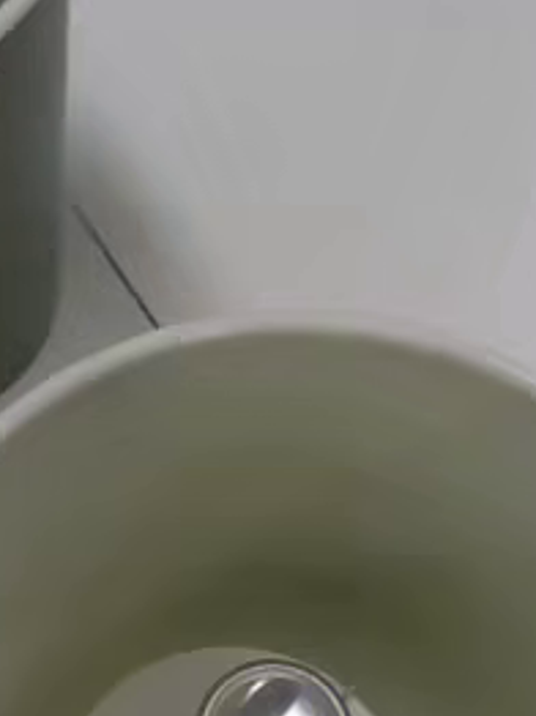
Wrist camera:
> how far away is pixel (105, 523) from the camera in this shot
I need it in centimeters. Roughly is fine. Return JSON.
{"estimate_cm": 32}
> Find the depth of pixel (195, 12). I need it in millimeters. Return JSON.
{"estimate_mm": 633}
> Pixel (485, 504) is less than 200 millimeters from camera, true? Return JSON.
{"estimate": false}
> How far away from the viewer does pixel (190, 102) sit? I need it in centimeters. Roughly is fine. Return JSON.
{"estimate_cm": 60}
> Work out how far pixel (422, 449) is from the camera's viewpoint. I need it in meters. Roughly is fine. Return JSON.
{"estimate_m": 0.30}
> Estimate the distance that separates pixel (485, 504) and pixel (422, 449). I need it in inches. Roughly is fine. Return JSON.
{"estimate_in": 1}
